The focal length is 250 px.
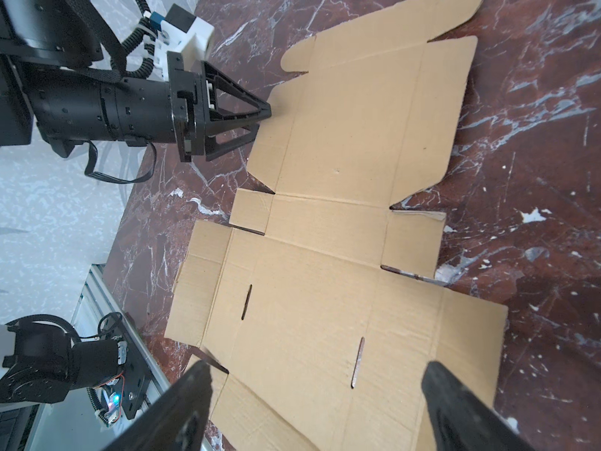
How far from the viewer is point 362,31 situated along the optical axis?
28.3cm

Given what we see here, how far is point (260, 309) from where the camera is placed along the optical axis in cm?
28.7

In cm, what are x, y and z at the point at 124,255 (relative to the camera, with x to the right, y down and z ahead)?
(-36.9, 6.0, 55.4)

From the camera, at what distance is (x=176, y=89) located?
0.24 meters

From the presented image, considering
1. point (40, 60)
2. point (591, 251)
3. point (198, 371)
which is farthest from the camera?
point (40, 60)

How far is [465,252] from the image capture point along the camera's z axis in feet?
0.59

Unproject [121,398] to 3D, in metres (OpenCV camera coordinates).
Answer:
(-0.282, 0.256, 0.414)

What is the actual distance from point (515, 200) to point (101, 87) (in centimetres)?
35.2

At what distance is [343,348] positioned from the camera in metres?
0.22

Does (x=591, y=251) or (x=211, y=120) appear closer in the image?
(x=591, y=251)

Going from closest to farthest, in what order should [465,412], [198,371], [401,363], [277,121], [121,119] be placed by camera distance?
1. [465,412]
2. [198,371]
3. [401,363]
4. [121,119]
5. [277,121]

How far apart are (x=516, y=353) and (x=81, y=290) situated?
2.806ft

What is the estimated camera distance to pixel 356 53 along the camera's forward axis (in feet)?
0.93

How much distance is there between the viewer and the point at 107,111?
0.803ft

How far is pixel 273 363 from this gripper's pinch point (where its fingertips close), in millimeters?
187

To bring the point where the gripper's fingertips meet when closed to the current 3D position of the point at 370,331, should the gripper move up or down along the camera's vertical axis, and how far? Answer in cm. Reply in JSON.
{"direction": "down", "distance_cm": 3.2}

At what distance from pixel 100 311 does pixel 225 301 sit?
16.24 inches

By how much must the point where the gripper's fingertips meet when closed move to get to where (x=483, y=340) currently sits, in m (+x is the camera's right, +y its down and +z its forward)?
(0.118, 0.020, 0.067)

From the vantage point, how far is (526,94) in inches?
6.92

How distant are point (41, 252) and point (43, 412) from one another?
0.37 meters

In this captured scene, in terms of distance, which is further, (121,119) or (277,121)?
(277,121)

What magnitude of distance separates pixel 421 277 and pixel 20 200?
2.499ft

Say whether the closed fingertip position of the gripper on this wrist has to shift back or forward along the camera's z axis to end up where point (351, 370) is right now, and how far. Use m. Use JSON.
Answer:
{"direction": "forward", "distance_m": 0.117}

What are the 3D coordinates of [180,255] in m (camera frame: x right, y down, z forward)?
(-0.192, 0.045, 0.420)

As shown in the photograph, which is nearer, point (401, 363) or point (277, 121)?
point (401, 363)

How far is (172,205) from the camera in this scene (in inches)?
18.51

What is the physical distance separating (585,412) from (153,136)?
0.38m
